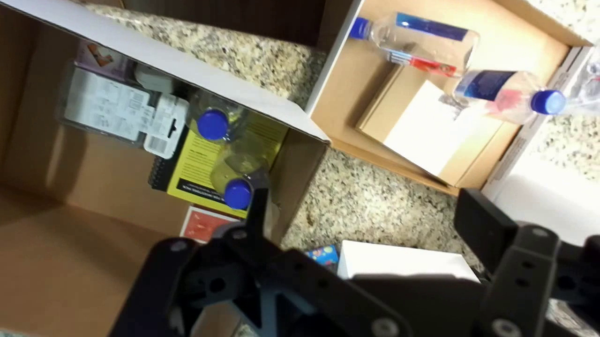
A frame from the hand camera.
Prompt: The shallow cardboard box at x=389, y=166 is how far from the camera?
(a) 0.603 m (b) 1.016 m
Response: (a) 0.603 m

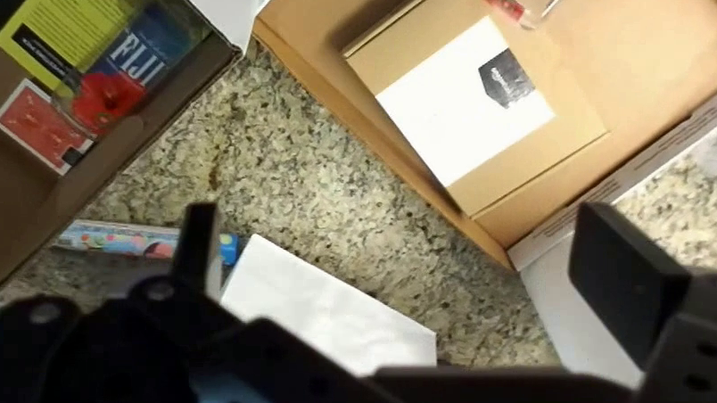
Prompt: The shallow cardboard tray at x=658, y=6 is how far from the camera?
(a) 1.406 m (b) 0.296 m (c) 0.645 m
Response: (c) 0.645 m

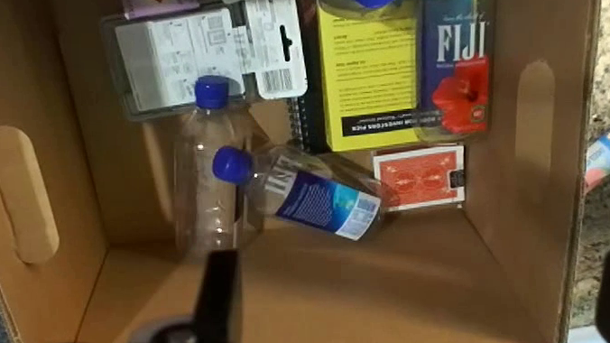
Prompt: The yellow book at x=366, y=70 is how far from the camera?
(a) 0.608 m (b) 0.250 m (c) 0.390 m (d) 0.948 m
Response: (a) 0.608 m

